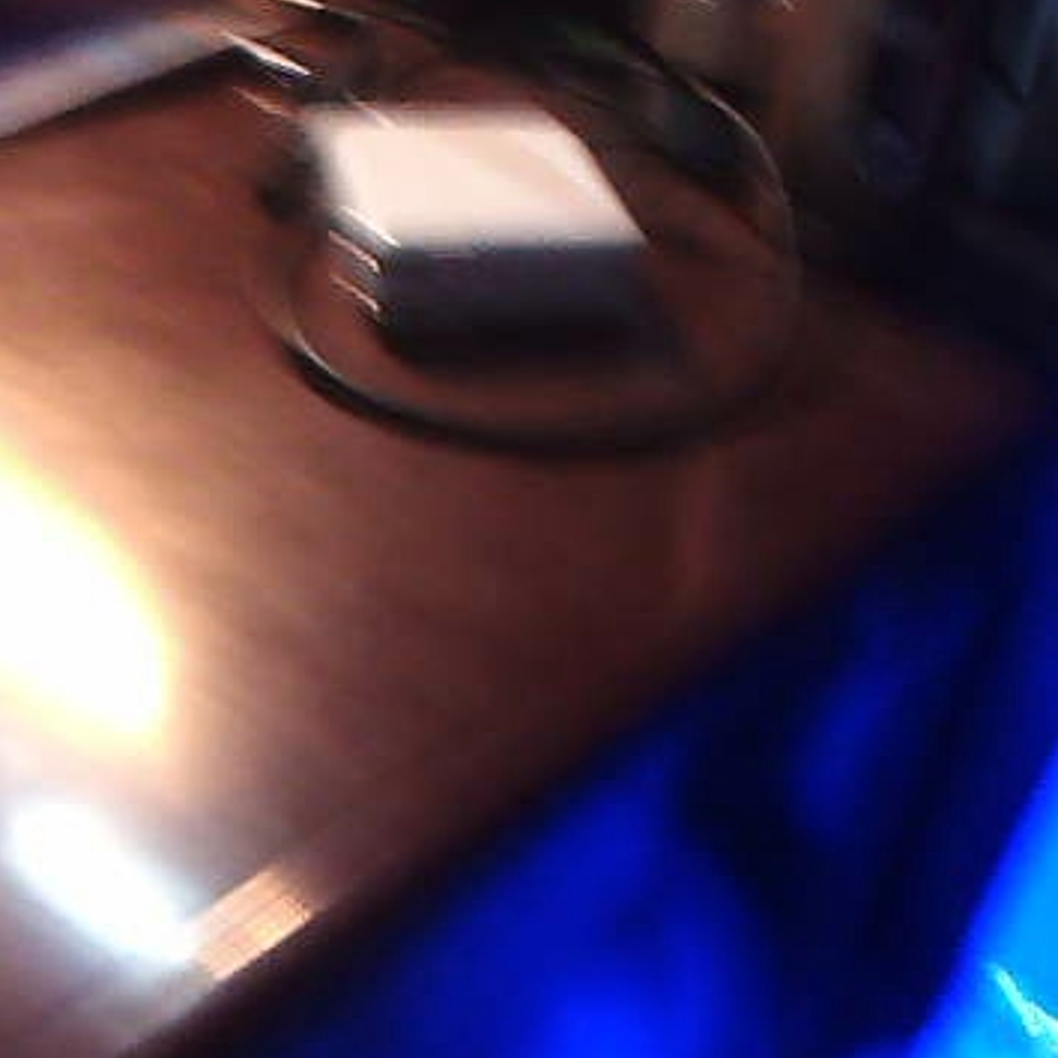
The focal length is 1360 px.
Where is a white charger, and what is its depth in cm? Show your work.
Location: (476, 216)
Edges: (330, 218), (632, 218)
Span in pixels = 632 − 330 = 302 px
Physical span ≈ 8.6 cm
Distance from the camera = focal length × physical span / span in pixels = 1360 × 8.6 / 302 = 38.7 cm
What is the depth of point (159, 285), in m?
0.382
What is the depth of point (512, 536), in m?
0.319
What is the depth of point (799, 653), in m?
0.323
